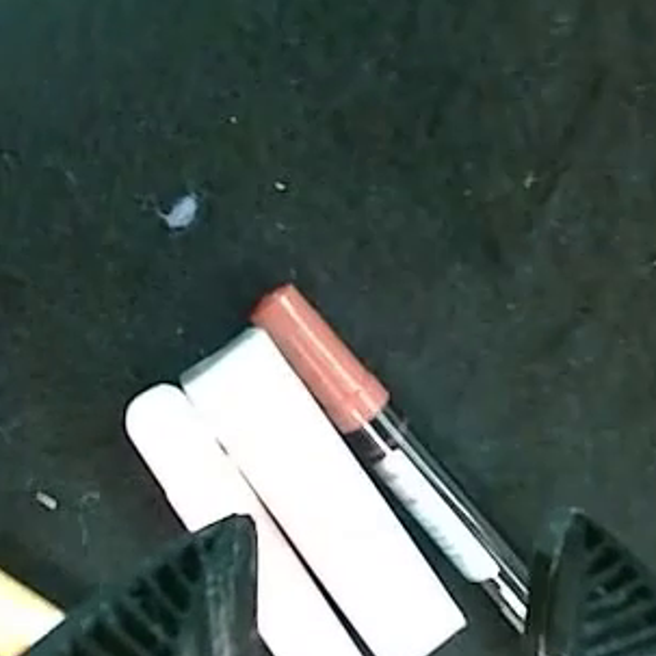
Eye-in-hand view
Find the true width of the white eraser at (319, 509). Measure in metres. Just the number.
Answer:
0.017
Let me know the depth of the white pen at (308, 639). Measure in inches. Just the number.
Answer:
6.8
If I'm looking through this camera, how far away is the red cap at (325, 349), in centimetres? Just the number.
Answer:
17.2
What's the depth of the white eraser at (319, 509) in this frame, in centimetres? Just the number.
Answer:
17.1
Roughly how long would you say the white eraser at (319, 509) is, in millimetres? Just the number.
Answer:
66
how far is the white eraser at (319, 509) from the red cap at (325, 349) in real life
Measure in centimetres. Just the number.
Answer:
2.8
